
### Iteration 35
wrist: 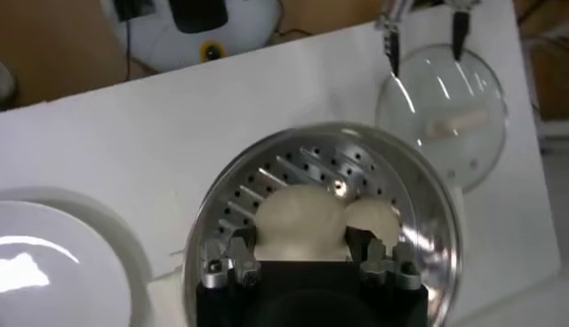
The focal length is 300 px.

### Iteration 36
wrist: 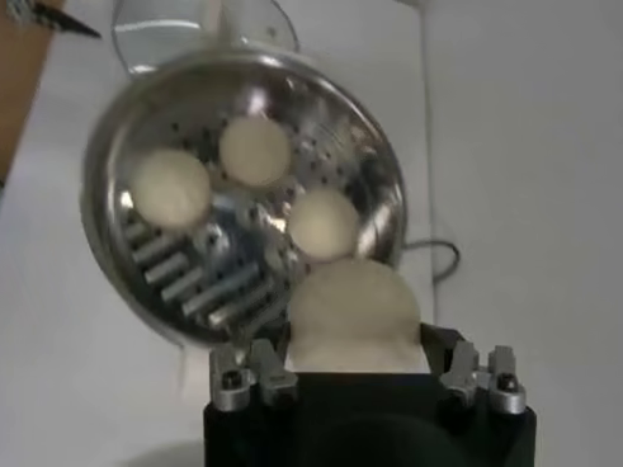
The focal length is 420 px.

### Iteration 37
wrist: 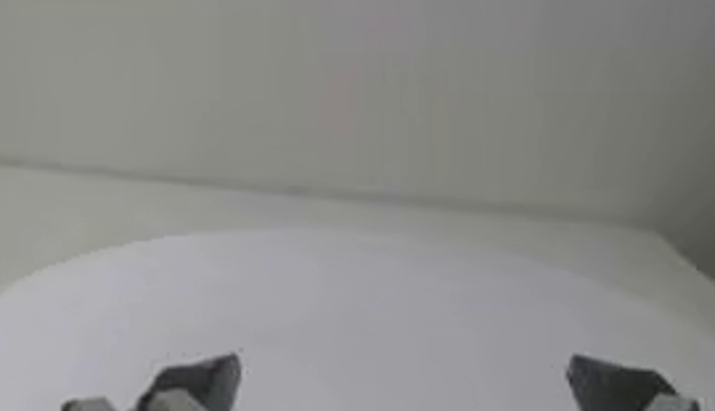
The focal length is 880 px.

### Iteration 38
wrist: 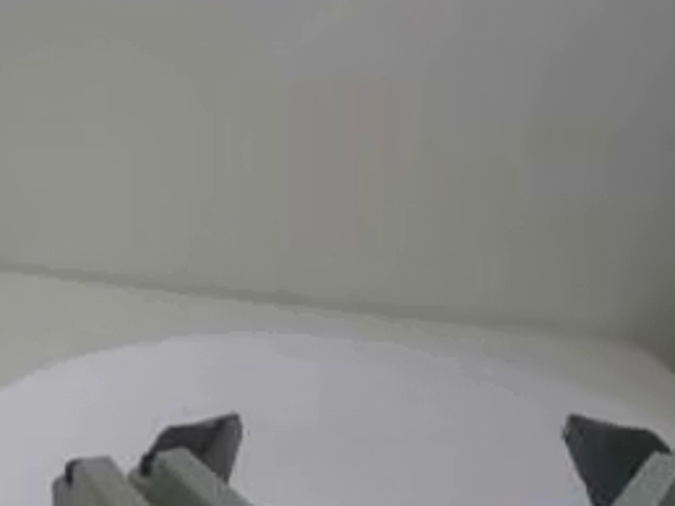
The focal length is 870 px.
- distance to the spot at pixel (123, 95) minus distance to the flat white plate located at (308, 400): 206 mm
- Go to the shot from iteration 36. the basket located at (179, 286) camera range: 405 mm
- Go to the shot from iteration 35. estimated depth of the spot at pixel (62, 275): 427 mm
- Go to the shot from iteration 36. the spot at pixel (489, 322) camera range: 539 mm
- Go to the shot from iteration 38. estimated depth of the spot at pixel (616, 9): 652 mm
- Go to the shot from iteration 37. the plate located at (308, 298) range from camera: 433 mm
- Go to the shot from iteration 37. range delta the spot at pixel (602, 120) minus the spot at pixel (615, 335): 274 mm
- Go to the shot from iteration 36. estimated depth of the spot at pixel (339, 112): 450 mm
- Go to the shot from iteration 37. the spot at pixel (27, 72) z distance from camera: 640 mm
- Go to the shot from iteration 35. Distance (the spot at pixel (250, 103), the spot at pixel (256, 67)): 62 mm
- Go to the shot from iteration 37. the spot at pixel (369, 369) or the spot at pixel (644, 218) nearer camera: The spot at pixel (369, 369)
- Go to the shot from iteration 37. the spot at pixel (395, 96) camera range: 675 mm
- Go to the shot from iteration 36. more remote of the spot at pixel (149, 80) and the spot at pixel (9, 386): The spot at pixel (9, 386)
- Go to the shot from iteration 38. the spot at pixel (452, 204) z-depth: 678 mm
